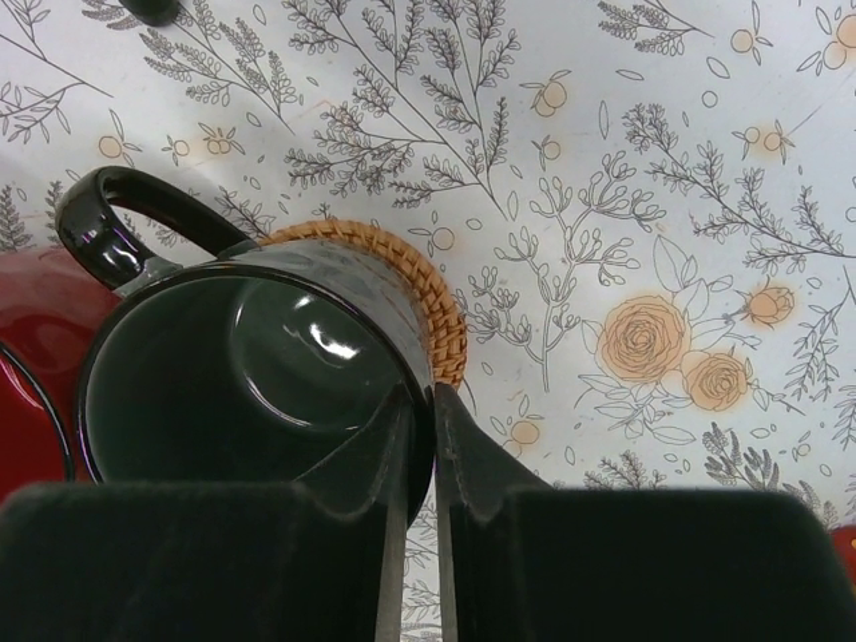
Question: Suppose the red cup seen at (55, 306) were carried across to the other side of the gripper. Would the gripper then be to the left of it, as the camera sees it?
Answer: yes

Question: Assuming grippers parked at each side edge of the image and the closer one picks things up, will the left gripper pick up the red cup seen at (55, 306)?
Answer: yes

